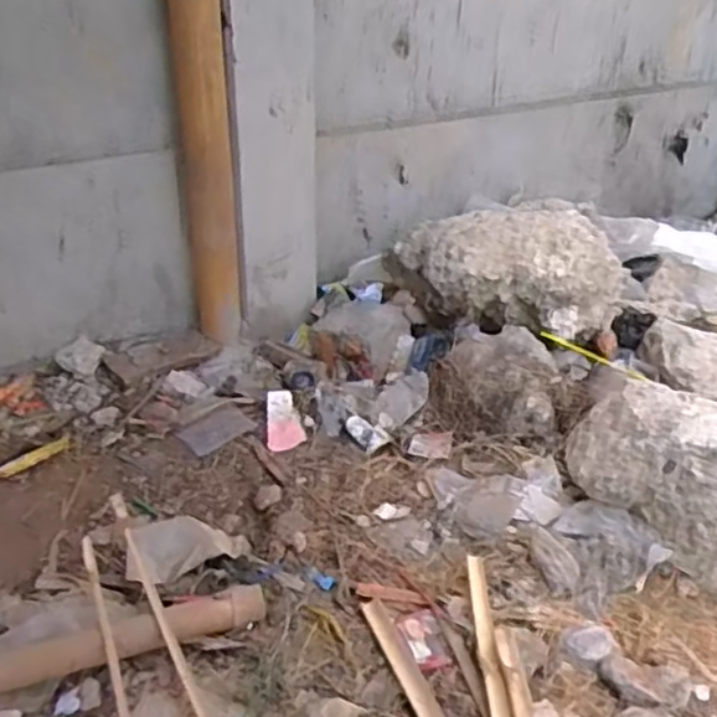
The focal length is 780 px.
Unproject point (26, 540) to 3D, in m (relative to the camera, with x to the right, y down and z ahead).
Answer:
(-0.512, 0.280, 1.196)

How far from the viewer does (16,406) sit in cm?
144.3

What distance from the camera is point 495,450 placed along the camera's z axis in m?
1.371

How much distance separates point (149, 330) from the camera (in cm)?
162.9

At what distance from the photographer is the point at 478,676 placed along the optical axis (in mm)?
1013

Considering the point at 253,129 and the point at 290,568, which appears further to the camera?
the point at 253,129

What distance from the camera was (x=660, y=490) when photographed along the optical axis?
1169 mm

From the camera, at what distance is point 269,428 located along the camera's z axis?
1414 mm

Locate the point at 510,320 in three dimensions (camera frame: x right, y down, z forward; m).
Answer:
(0.303, -0.075, 1.544)

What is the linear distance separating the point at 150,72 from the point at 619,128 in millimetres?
1195

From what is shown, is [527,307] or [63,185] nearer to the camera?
[63,185]

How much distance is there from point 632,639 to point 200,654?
59.6 cm

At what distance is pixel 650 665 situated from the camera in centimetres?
105.0

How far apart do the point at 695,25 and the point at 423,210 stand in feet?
2.683

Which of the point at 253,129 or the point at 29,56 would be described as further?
the point at 253,129

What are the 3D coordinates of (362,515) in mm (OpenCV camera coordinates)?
(7, 256, 1261)

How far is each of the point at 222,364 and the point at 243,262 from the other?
21.3 centimetres

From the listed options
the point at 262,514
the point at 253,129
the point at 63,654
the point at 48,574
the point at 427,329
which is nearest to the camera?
the point at 63,654

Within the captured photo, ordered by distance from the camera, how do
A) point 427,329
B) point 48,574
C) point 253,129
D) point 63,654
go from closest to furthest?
point 63,654 < point 48,574 < point 253,129 < point 427,329

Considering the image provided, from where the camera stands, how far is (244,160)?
1.476 meters

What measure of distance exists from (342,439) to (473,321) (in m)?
0.363

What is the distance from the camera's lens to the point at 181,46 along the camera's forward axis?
132.7cm

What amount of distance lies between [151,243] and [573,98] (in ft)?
3.402
